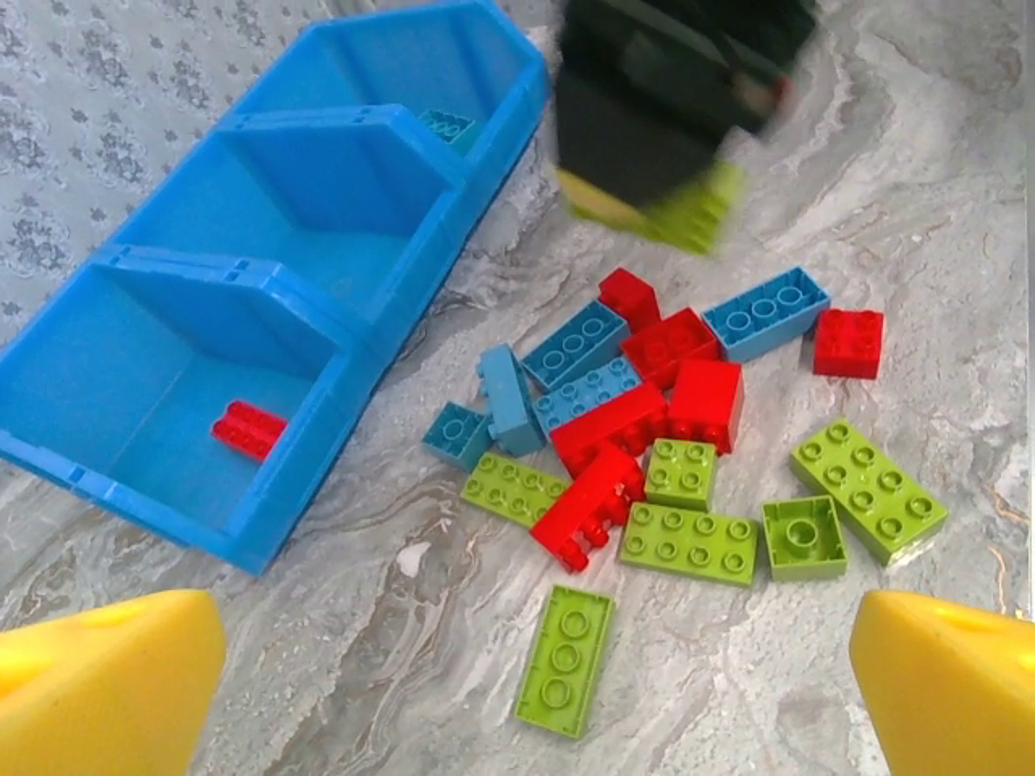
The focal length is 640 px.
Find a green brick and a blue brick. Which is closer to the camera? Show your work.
Green brick: at (561, 671), depth ≈ 29.6 cm
Blue brick: at (781, 307), depth ≈ 35.9 cm
Comparison: 29.6 < 35.9
Closer to the camera: green brick
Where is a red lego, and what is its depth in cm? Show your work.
Location: (849, 338)
Opposite edges: (846, 375), (851, 311)
Size in the image = √((851 - 846)² + (375 - 311)²) = 64 px
Actual size ≈ 3.6 cm
Depth = focal length · actual size / size in the image = 640 · 3.6 / 64 = 36.0 cm
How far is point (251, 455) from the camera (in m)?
0.427
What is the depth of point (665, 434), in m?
0.345
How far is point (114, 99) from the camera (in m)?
0.598
